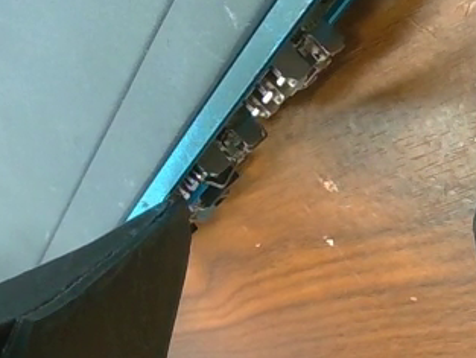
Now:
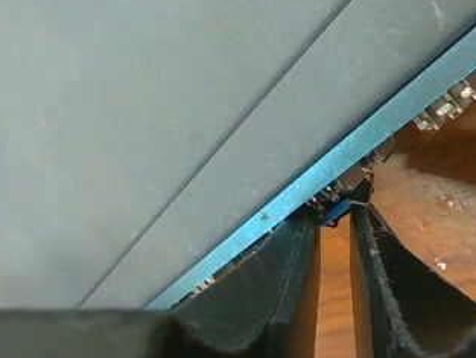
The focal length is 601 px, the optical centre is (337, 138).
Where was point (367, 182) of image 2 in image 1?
[230, 167]
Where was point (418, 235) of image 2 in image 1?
[307, 216]
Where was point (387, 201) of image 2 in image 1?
[276, 187]
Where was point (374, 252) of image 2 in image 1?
on the gripper
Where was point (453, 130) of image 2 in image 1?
[318, 117]
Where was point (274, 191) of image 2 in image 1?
[147, 180]
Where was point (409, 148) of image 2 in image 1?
[286, 137]
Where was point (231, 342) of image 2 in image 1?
on the gripper
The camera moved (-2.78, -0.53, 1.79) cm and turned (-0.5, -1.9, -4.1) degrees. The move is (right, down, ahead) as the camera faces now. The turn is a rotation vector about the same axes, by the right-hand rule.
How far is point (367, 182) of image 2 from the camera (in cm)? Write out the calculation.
Same point in image 1: (230, 167)
Lens distortion: small
With the camera's turn undone = (230, 167) rotated by (0.5, 1.9, 4.1) degrees = (249, 155)
Disparity in x = 249 - 367 = -118 px
Pixels from centre = 249 - 337 = -88 px
Depth = (focal length × move right - pixels from centre × move ahead) / disparity = (601 × (-2.78) - (-88) × 1.79) / (-118) = (-1670.78 - (-157.52)) / (-118) = -1513.26 / (-118) = 12.8 cm
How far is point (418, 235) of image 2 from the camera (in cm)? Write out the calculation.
Same point in image 1: (307, 216)
Lens distortion: small
With the camera's turn undone = (307, 216) rotated by (0.5, 1.9, 4.1) degrees = (322, 209)
Disparity in x = 322 - 418 = -96 px
Pixels from centre = 322 - 337 = -15 px
Depth = (focal length × move right - pixels from centre × move ahead) / disparity = (601 × (-2.78) - (-15) × 1.79) / (-96) = (-1670.78 - (-26.85)) / (-96) = -1643.93 / (-96) = 17.1 cm
